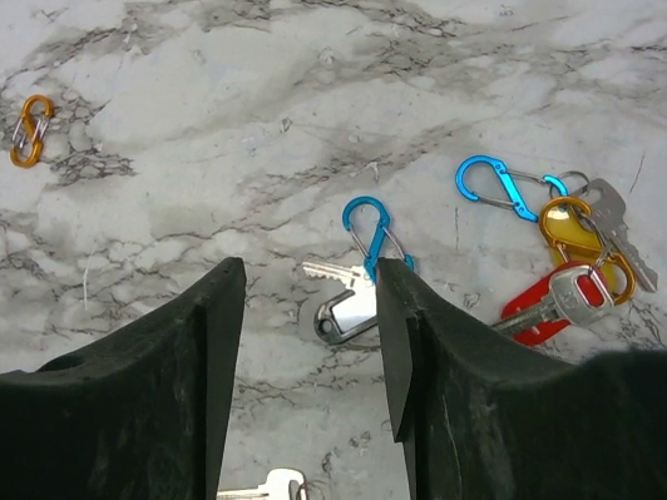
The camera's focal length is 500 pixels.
Which direction, right or left, in the image should the red key at <546, 330> be carried to place it onto the blue clip at <384, 228>?
Left
After a horizontal flip of the picture, which one should I tell a viewer is the rightmost, the blue clip at <384, 228> or the red key at <546, 330>?
The blue clip
